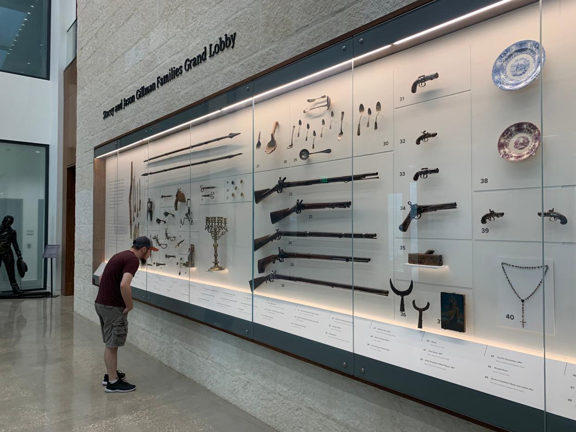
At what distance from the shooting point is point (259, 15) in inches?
144

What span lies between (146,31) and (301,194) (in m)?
4.00

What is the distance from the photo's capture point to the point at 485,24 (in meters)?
2.08

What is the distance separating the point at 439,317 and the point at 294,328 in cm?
119

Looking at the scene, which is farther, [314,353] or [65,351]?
[65,351]

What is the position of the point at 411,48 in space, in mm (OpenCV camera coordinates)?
(728, -987, 2393)

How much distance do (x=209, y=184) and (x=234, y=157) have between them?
1.78 feet

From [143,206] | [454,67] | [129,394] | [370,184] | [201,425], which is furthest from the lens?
[143,206]

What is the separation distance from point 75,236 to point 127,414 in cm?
557

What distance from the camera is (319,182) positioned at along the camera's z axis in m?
3.01

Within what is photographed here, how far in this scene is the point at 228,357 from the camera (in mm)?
4000

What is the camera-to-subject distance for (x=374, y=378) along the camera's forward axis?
2.50 metres

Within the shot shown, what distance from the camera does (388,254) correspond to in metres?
2.53

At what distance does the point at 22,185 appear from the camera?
10766 millimetres

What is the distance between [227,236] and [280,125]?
1.26m

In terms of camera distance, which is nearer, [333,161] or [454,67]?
[454,67]

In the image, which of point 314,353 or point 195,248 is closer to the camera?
point 314,353

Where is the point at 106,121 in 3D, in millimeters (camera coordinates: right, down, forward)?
(-3110, -1616, 6957)

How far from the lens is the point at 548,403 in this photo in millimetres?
1790

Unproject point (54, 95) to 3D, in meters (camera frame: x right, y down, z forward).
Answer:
(-6.29, -3.26, 10.96)

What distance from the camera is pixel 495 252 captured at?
80.6 inches

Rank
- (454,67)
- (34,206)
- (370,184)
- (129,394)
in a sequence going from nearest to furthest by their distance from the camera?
(454,67) < (370,184) < (129,394) < (34,206)

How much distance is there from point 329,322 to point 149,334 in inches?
138
